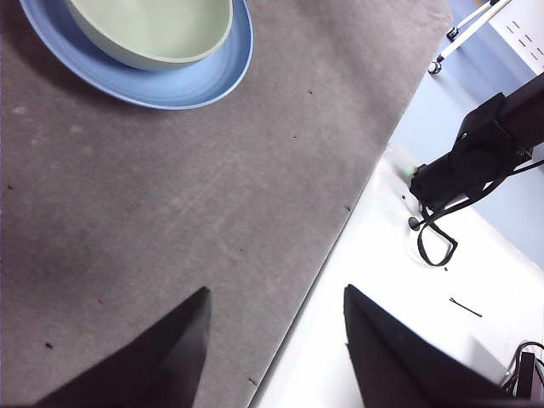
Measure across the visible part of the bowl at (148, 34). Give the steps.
Real size ≈ 12.5 cm
Edges: (87, 35), (227, 35)
Size in the image = 227 - 87 = 140 px
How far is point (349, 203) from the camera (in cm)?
46.0
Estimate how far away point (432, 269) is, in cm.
48.4
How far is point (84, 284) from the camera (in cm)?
29.5
